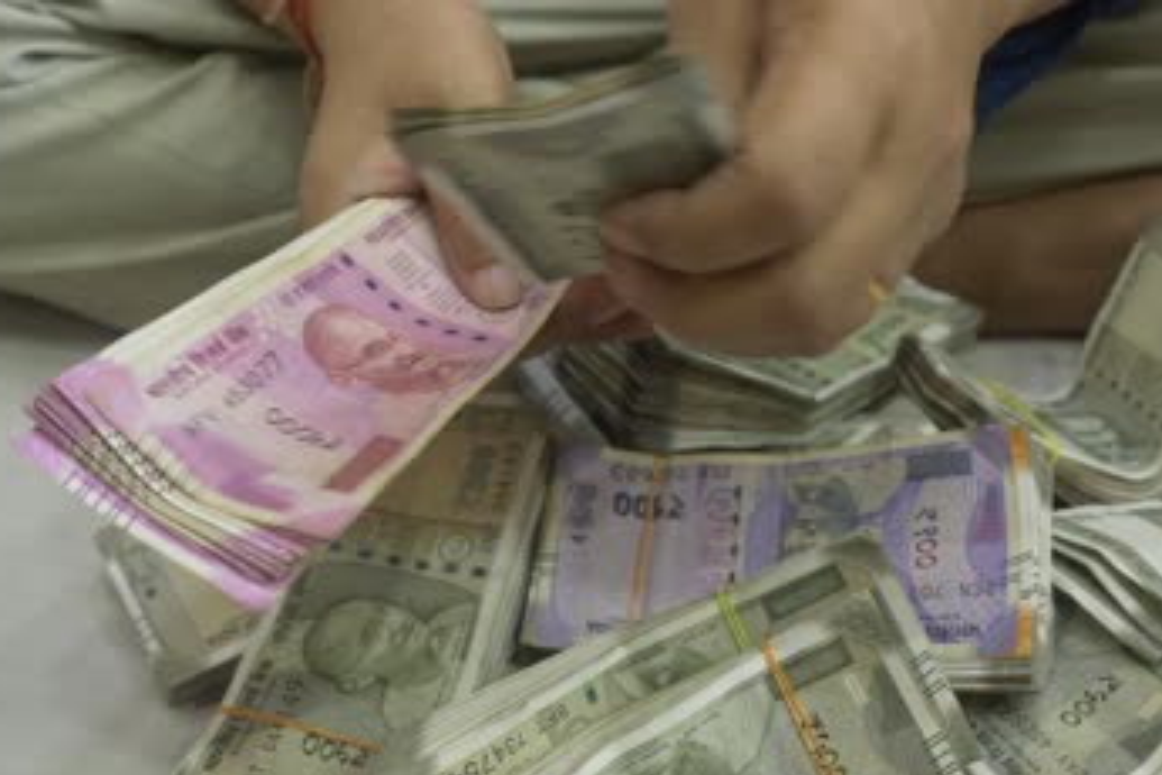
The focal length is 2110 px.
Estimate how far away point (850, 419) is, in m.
0.62
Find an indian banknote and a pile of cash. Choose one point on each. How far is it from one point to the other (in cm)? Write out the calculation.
Indian banknote: at (634, 675), depth ~ 50.8 cm
Pile of cash: at (793, 510), depth ~ 56.1 cm
Difference across the image ~ 5.6 cm
Depth difference = 56.1 - 50.8 = 5.3 cm
Straight-line distance = sqrt(difference across the image**2 + depth difference**2) = sqrt(5.6**2 + 5.3**2) = 7.7 cm
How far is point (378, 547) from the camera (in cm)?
55.1
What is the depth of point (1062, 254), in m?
0.68
